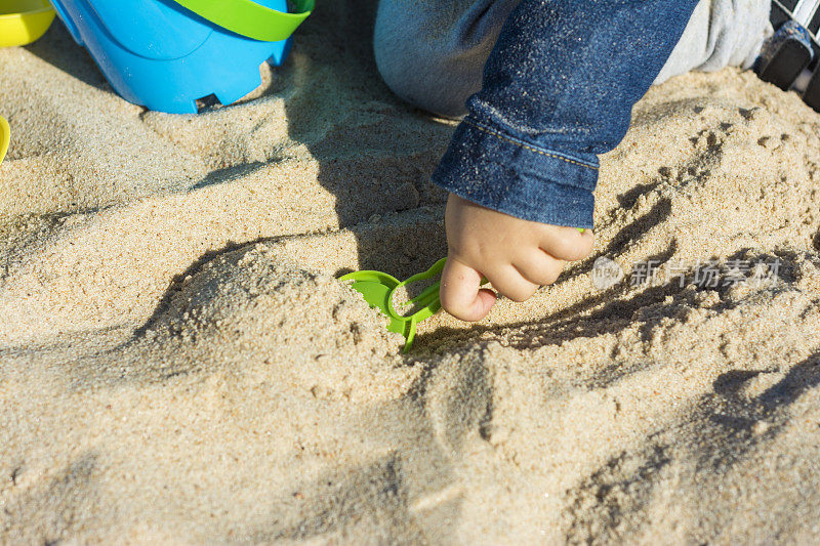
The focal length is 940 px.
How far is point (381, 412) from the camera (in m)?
0.375
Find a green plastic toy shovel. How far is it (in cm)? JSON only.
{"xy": [386, 291], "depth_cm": 43.4}
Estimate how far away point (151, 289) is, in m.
0.426
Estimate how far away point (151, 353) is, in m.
0.388
